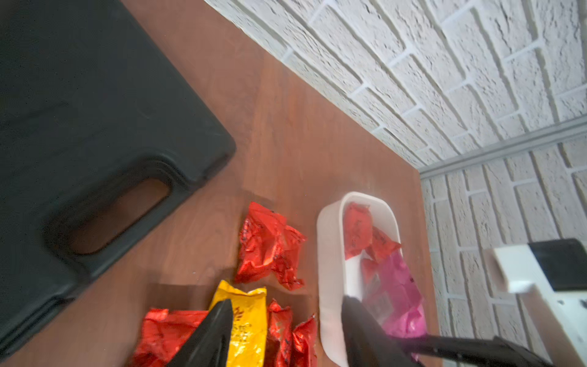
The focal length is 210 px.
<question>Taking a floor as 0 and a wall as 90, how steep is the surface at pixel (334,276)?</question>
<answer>81°.</answer>
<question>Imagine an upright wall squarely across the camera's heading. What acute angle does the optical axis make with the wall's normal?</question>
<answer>49°.</answer>
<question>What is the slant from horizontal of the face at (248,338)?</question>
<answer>22°.</answer>
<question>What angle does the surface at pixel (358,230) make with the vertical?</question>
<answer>74°.</answer>
